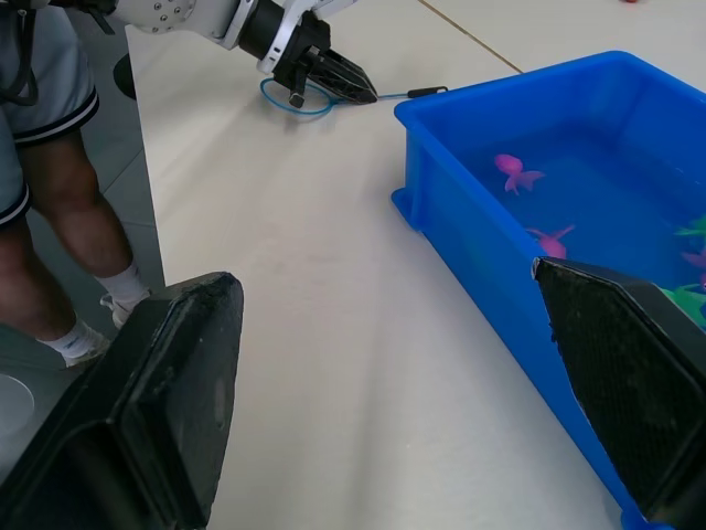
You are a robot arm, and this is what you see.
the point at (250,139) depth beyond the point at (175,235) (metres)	0.07
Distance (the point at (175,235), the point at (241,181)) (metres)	0.07
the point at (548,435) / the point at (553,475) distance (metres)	0.02
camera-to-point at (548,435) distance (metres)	0.22
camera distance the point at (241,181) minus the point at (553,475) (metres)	0.15
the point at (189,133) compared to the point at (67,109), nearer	point at (189,133)
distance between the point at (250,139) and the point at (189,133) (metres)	0.06
